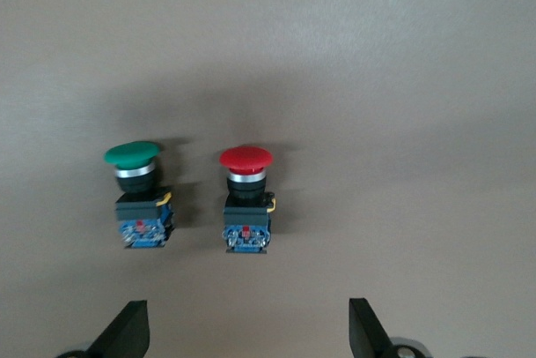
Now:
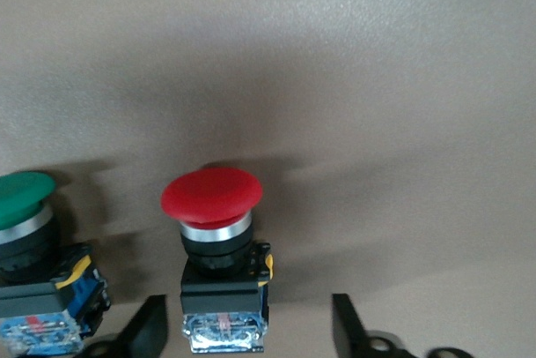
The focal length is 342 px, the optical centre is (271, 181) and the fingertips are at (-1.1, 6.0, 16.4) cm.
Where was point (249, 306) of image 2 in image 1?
[260, 222]
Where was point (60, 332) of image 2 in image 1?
[153, 232]
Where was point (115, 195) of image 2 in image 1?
[188, 159]
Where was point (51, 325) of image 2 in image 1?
[149, 227]
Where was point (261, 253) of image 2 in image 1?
[269, 197]
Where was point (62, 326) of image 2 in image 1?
[155, 229]
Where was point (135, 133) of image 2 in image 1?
[203, 124]
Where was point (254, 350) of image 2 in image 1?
[262, 251]
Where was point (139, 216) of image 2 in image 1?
[199, 173]
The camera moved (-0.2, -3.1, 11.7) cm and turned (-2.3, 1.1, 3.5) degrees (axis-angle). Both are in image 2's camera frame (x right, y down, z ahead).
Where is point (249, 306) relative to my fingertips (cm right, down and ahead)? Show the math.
Match in image 1: (260, 222)
Lens distortion: small
With the camera's turn undone = (260, 222) rotated by (2.3, -1.1, -3.5) degrees = (256, 209)
Shift in y = 209 - 306 = -97 px
Pixels from centre = 209 - 181 = 28 px
Depth = (focal length * move down - pixels from centre * move ahead) / shift = (342 * (-3.1) - 28 * 11.7) / (-97) = (-1060.2 - 327.6) / (-97) = -1387.8 / (-97) = 14.3 cm
Right of the camera = (x - centre x) * depth / focal length = (249 - 271) * 14.3 / 342 = -0.9 cm
Down from the camera = (y - centre y) * depth / focal length = (306 - 181) * 14.3 / 342 = 5.2 cm
Offset = (right, down, depth) - fingertips = (-0.9, 5.2, 14.3) - (-1.1, 6.0, 16.4) = (0.2, -0.8, -2.1) cm
Between the fingers? yes
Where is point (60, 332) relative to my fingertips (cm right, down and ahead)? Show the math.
Match in image 1: (153, 232)
Lens distortion: small
With the camera's turn undone = (153, 232) rotated by (2.3, -1.1, -3.5) degrees = (149, 226)
Shift in y = 226 - 332 = -106 px
Pixels from centre = 226 - 181 = 45 px
Depth = (focal length * move down - pixels from centre * move ahead) / shift = (342 * (-3.1) - 45 * 11.7) / (-106) = (-1060.2 - 526.5) / (-106) = -1586.7 / (-106) = 15.0 cm
Right of the camera ≈ -9.4 cm
Down from the camera ≈ 6.7 cm
Offset = (right, down, depth) - fingertips = (-9.4, 6.7, 15.0) - (-1.1, 6.0, 16.4) = (-8.3, 0.7, -1.4) cm
Between the fingers? no
